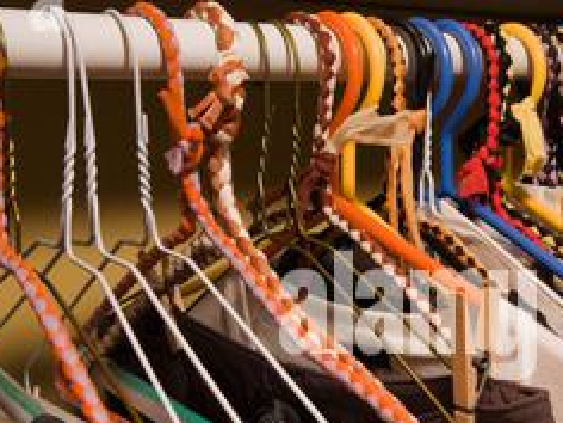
Q: Out of the yellow hanger at (530, 127) and the white hanger at (118, 309), which is closer in? Format: JSON
A: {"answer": "white hanger"}
Q: Range to the clothes hanger at (36, 292), in m? Round it. Format: JSON
A: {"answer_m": 0.66}
